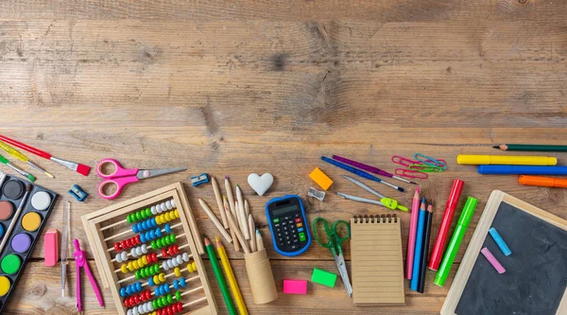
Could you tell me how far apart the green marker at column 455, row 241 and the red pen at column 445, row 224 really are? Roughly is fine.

I get 28 millimetres.

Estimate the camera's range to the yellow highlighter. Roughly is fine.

Depth: 882 millimetres.

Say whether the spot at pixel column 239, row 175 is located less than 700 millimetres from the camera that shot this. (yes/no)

No.

